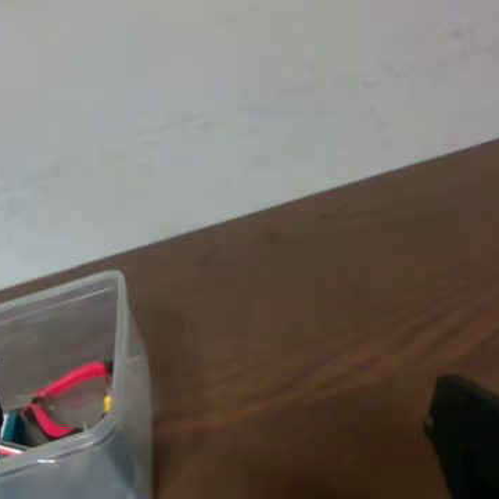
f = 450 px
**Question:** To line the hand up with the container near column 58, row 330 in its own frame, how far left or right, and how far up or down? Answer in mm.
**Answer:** Left by 146 mm; down by 177 mm.

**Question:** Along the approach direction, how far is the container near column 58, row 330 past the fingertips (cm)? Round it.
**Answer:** 28 cm.

